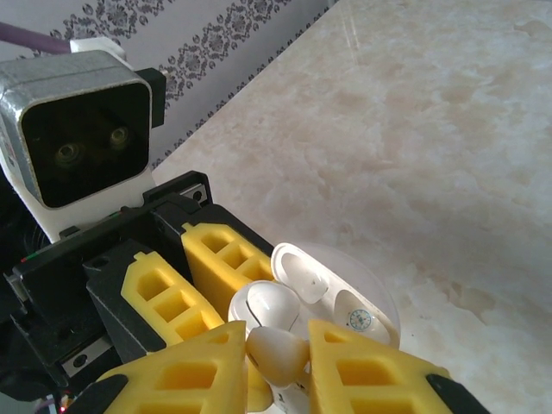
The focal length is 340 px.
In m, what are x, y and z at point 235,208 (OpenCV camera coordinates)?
(-0.058, -0.003, 0.491)

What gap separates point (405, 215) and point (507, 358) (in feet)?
0.54

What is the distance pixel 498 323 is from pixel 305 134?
0.34 meters

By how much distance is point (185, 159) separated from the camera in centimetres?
60.0

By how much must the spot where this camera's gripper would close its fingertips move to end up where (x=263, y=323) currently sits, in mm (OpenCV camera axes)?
(-4, -2, 7)

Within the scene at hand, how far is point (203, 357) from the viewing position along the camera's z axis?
0.07 m

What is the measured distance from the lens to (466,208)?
362 millimetres

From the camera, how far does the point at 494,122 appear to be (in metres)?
0.40

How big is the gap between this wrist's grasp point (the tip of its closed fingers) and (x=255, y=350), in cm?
0.9

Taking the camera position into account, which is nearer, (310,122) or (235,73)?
(310,122)

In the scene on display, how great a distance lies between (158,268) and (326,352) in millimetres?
74

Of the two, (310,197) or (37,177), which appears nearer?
(37,177)

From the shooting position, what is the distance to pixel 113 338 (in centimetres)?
12.1

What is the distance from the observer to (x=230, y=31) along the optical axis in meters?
0.65

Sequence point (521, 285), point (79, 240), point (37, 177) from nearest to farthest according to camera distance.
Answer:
1. point (37, 177)
2. point (79, 240)
3. point (521, 285)

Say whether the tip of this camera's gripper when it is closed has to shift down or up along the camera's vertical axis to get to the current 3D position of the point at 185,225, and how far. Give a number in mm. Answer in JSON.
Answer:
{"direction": "up", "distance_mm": 29}

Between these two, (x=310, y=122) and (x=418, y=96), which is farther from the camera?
(x=310, y=122)

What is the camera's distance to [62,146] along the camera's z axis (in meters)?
0.10

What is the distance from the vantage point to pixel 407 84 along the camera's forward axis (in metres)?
0.49

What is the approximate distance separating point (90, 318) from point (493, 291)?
32.9 centimetres

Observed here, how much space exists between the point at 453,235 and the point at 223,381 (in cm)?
35.0

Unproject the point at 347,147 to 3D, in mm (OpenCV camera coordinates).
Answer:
(99, -88, 471)

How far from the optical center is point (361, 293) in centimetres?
9.5

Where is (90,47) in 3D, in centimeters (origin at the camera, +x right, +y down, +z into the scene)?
(-7.3, -6.5, 13.3)

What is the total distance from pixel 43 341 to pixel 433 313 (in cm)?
31.0

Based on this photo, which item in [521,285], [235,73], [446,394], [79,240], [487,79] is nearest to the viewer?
[446,394]

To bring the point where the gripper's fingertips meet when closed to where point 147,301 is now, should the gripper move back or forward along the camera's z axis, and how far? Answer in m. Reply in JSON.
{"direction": "forward", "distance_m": 0.020}
